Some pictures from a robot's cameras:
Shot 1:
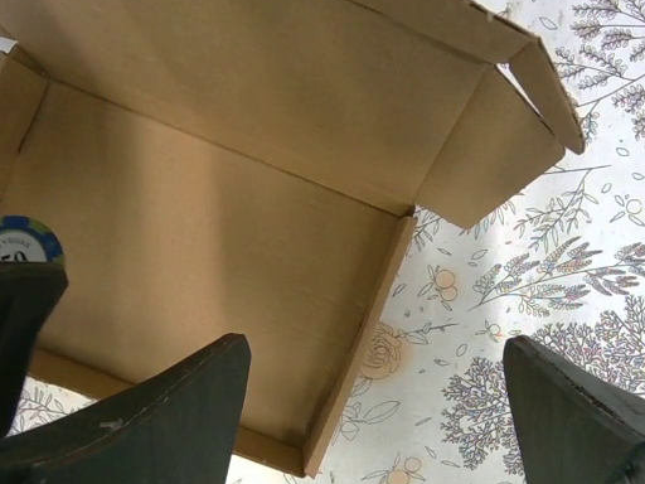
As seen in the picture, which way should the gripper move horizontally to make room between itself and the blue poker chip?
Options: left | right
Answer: right
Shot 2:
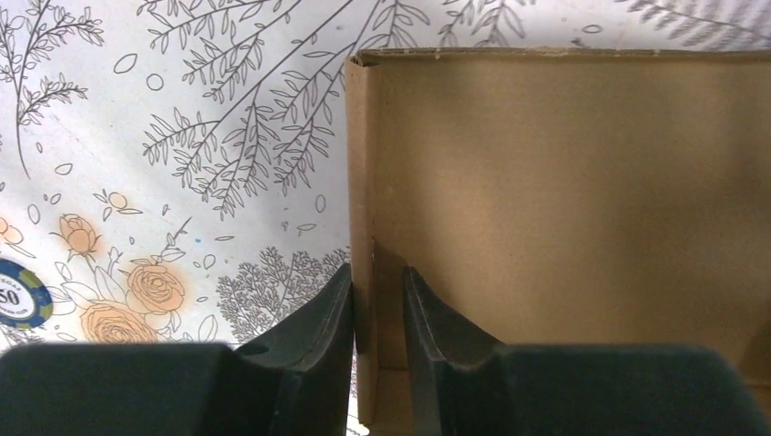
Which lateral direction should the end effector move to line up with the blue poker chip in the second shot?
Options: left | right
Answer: left
